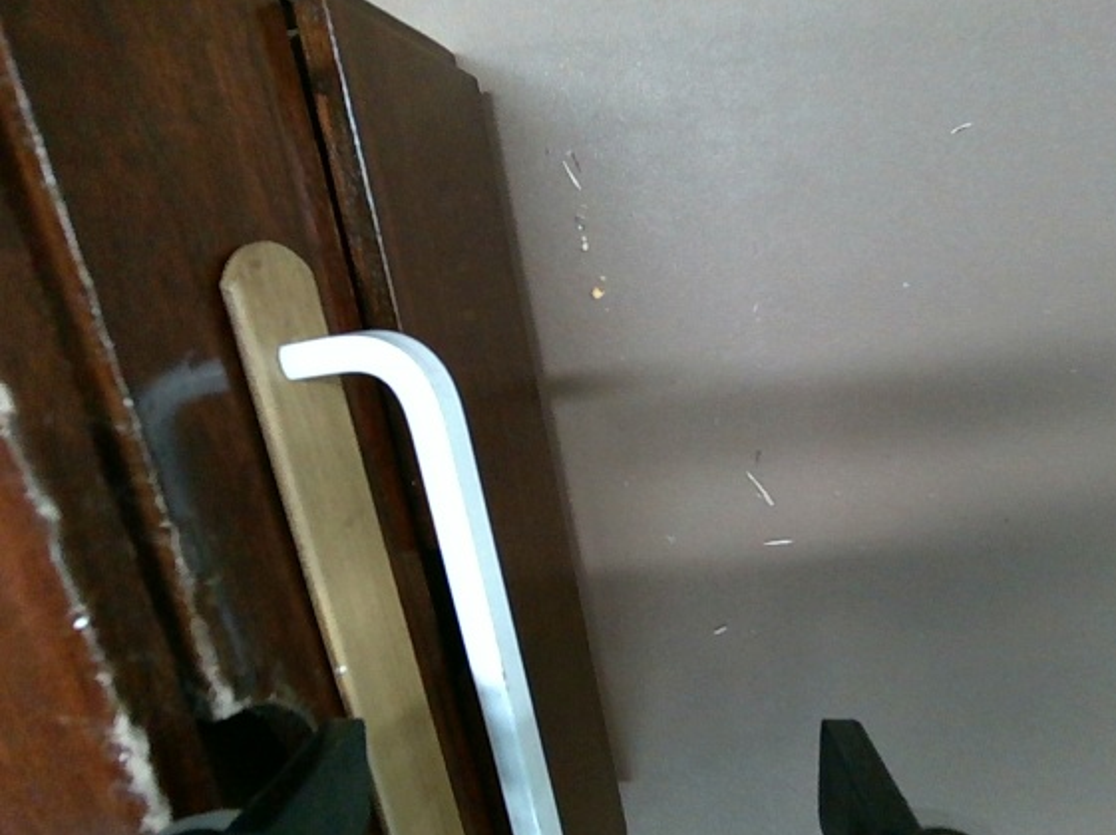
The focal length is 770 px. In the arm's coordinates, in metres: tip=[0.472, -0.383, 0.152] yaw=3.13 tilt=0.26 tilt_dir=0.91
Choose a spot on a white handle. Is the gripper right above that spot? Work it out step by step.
White handle: at (400, 360)
Spot straight below the gripper: (678, 489)
Offset right in the image ~ -0.037 m
Offset up in the image ~ 0.081 m
Image right, in the arm's axes = (cos(yaw), sin(yaw)) = (cos(3.13), sin(3.13)) = (-1.000, 0.012)
Image up, in the arm's axes = (-sin(yaw), cos(yaw)) = (-0.012, -1.000)
Move = offset right * image right + offset up * image up = -0.037 * (-1.000, 0.012) + 0.081 * (-0.012, -1.000) = (0.036, -0.081) m
Target = tip + move = (0.472, -0.383) + (0.036, -0.081) = (0.508, -0.464) m
Length of the move = sqrt(0.036**2 + (-0.081)**2) = 0.089 m
Lined up (within 0.02 m)? 0.089 >= 0.02, so no
